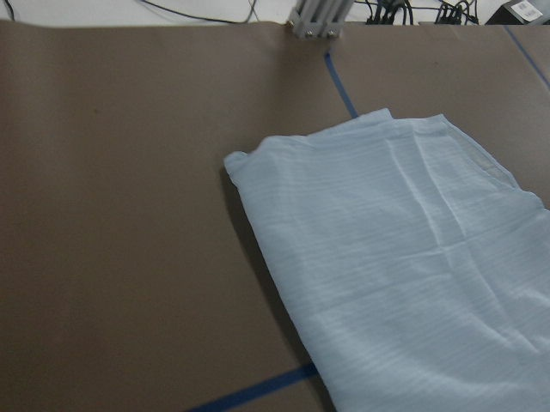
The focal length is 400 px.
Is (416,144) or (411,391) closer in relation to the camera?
(411,391)

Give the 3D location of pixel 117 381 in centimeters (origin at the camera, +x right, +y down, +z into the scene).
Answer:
(-11.2, 12.3, 28.2)

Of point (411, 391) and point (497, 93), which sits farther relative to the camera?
point (497, 93)

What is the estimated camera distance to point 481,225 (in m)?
0.429

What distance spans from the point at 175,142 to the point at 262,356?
21.8 cm

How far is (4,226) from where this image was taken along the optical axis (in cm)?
31.9

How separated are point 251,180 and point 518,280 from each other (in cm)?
28.8

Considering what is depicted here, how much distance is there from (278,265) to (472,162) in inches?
11.10

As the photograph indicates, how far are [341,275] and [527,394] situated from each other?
188mm

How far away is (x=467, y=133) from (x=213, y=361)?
40.6 cm

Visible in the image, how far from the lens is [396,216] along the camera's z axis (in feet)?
1.344

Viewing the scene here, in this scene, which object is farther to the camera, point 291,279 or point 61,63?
point 61,63

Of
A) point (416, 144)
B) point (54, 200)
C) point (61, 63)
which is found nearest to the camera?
point (54, 200)

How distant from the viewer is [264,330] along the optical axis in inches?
12.71

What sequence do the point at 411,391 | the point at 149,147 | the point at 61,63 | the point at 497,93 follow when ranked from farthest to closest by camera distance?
1. the point at 497,93
2. the point at 61,63
3. the point at 149,147
4. the point at 411,391

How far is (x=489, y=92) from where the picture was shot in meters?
0.553

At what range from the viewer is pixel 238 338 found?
31.5cm

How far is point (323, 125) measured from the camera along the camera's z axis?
45.1 cm

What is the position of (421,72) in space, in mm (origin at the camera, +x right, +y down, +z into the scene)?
(198, -184, 541)

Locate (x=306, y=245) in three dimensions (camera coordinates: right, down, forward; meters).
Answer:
(0.029, 0.034, 0.370)

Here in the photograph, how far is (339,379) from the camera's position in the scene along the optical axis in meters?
0.314

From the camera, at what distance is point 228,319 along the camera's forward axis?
0.321 metres
